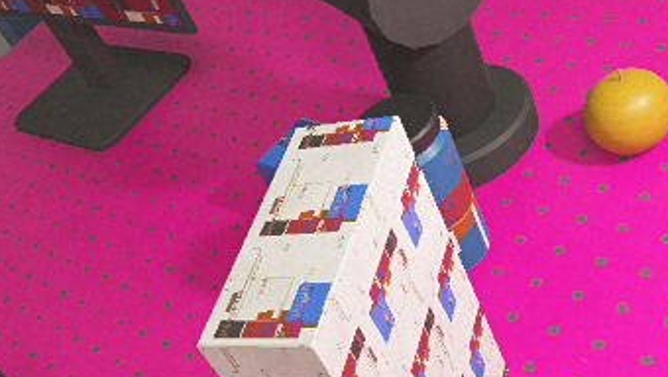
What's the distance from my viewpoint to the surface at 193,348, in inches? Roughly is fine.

30

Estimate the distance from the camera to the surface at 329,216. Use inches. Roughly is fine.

18

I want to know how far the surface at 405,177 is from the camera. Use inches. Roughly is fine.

20

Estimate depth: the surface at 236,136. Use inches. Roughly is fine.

39

